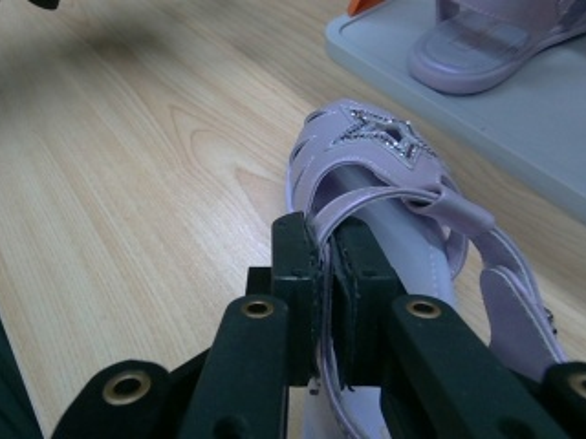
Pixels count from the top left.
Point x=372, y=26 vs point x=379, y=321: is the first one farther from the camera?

yes

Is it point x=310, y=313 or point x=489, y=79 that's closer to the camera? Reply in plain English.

Between point x=489, y=79 and point x=310, y=313, the nearer to the camera turns out to be point x=310, y=313.

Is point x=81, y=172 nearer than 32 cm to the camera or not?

yes

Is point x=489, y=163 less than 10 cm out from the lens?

no

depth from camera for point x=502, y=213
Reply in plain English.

Point x=502, y=213 has a depth from the camera of 19 cm.

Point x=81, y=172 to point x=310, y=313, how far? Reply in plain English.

Point x=81, y=172 and point x=310, y=313 sit about 19 cm from each other.

